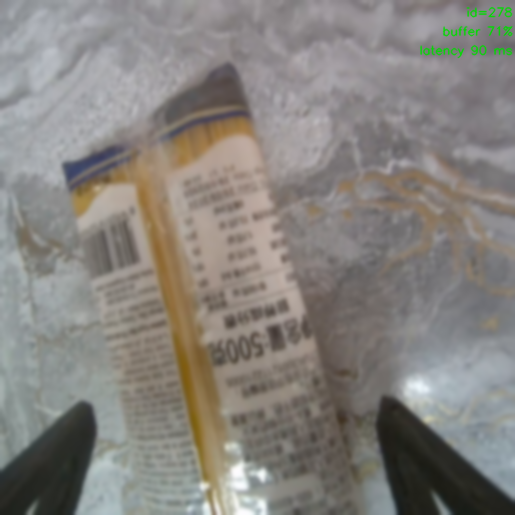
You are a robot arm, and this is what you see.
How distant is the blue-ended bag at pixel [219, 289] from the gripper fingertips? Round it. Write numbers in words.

four centimetres

